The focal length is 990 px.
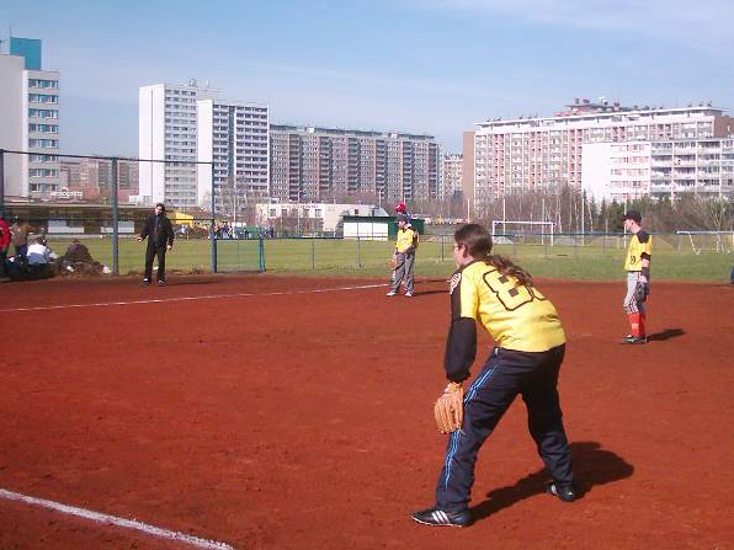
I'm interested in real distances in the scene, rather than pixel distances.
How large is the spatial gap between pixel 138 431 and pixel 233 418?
94cm

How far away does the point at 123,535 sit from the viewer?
5.87 metres

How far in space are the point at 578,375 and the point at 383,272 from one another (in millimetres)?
22180

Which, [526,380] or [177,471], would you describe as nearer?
[526,380]

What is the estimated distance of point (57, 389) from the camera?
1067 centimetres

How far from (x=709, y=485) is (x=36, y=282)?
887 inches

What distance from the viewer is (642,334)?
48.6 ft

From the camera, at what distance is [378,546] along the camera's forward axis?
18.8 feet

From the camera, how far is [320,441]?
27.6ft

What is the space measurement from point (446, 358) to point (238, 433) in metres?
3.23

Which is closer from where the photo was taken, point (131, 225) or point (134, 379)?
point (134, 379)

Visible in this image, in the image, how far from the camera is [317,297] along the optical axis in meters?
22.9

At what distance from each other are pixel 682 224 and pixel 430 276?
52.4 meters

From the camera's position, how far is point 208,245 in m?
43.2

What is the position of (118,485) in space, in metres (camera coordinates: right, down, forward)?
(-1.75, 1.48, 7.00)

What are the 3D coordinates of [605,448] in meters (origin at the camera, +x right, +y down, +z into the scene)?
(2.00, 1.46, 8.22)

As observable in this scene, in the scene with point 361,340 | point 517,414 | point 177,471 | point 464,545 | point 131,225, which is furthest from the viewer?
point 131,225

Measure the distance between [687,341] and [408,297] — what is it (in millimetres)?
8750

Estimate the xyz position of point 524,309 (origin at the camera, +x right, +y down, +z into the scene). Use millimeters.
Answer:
(983, 216, 6140)

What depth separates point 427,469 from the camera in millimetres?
7502

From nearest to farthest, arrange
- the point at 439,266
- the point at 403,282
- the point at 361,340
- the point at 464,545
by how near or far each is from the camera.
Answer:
the point at 464,545 < the point at 361,340 < the point at 403,282 < the point at 439,266

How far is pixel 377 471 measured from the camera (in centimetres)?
742

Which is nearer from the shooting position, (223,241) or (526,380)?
(526,380)
